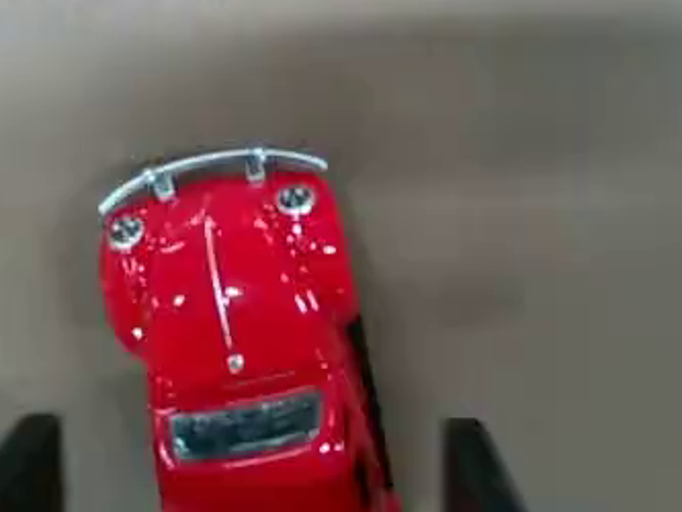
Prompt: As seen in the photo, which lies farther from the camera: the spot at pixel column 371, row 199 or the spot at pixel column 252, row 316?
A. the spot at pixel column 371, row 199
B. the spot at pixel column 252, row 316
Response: A

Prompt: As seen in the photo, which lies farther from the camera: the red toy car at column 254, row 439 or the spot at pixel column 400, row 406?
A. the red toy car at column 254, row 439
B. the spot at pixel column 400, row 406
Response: B

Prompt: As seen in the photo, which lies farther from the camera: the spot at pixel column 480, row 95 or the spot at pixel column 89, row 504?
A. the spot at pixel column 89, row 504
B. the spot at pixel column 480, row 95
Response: A

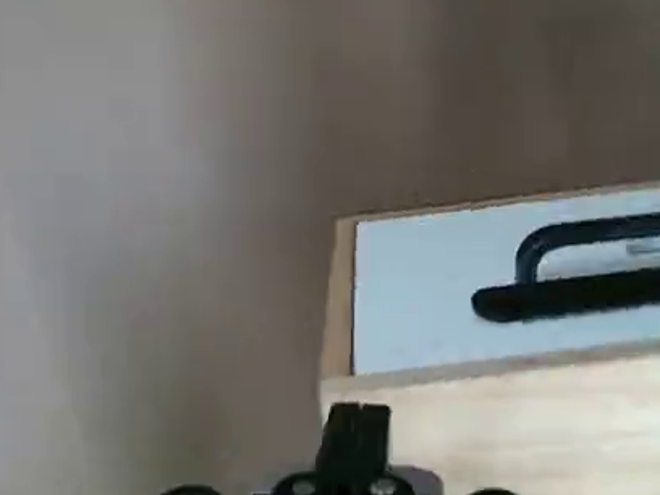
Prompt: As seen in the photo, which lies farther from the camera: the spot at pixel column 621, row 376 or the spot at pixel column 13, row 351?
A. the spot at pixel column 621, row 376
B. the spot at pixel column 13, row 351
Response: B

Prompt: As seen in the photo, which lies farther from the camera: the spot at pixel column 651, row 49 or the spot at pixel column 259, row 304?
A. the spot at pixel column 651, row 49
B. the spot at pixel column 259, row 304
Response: B

